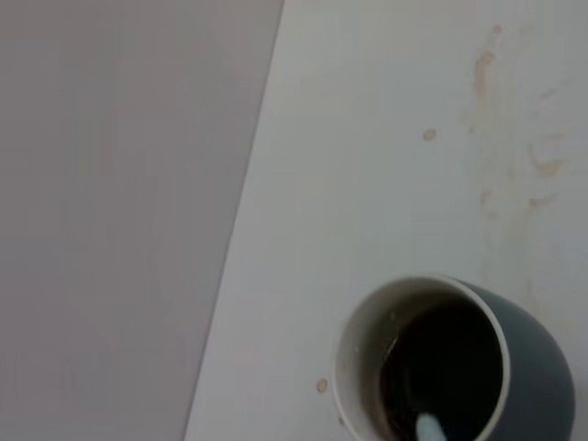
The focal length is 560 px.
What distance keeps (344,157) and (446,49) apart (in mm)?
104

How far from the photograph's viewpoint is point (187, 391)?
1.390 ft

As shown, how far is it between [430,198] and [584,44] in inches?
4.95

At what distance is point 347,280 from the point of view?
377 mm

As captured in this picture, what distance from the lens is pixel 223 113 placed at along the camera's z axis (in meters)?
0.471

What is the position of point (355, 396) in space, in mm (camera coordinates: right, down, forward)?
(33, 84, 273)

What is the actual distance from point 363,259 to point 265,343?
3.75 inches

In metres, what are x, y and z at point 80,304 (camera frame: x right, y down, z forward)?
(-0.131, 0.052, 0.356)

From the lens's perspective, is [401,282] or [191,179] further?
[191,179]

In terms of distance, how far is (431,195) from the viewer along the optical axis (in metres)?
0.360

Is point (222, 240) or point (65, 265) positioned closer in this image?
point (65, 265)

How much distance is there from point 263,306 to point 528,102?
22.6cm

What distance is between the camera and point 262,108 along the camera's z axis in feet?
1.651

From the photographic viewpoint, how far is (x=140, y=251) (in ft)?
1.295

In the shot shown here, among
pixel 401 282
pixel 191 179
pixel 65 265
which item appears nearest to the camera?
pixel 401 282

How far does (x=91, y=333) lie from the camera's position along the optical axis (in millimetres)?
361

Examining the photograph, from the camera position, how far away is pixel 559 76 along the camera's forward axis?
0.335 metres

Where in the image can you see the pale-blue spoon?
[428, 428]
